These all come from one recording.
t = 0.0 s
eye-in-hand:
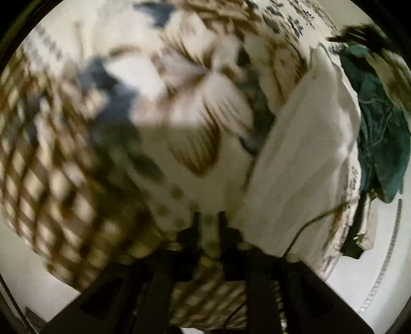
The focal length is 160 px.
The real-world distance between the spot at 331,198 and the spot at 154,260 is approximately 24cm.
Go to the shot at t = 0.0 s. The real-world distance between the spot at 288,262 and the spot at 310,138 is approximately 14cm.
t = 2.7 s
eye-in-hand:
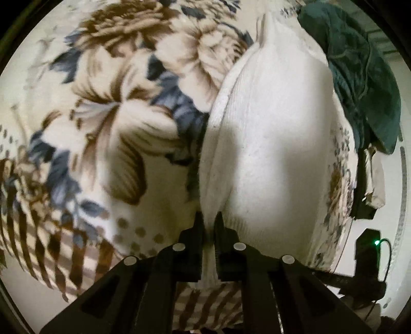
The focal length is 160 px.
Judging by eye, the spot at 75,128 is 13cm from the camera.
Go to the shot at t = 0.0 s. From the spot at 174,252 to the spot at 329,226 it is 27cm.
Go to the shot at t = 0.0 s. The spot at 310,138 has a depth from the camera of 14cm.
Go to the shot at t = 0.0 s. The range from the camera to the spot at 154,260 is 6cm.
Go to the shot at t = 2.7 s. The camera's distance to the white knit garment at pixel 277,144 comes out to 18cm.
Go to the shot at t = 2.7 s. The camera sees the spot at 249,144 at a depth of 16cm.
